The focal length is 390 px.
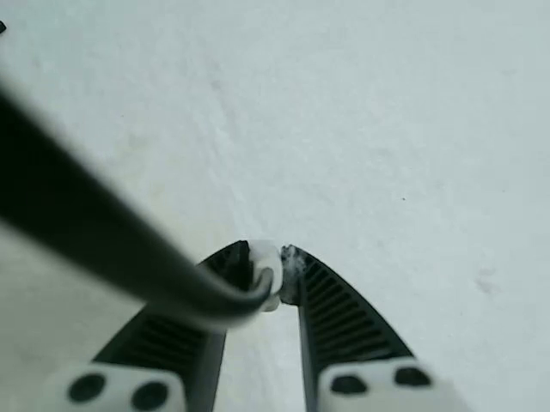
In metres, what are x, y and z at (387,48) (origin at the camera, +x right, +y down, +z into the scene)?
(0.071, -0.093, 0.239)

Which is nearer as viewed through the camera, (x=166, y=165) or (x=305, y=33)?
(x=166, y=165)

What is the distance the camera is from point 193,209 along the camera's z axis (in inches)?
7.90

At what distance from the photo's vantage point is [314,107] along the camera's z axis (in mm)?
223

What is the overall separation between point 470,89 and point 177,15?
0.181 m

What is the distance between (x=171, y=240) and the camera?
19.5 centimetres

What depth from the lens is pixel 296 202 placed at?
0.689 ft

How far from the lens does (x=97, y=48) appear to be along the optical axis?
21.1 cm

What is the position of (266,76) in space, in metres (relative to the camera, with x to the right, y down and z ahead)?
(-0.002, -0.071, 0.223)

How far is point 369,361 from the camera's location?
81 mm

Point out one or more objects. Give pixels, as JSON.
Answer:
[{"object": "black cable", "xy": [85, 227]}]

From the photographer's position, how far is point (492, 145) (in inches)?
9.31

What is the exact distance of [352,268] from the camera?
20.7 centimetres

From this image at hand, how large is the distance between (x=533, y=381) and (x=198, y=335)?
0.208 metres

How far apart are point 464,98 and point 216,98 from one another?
0.151 meters

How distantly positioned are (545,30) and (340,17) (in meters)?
0.146
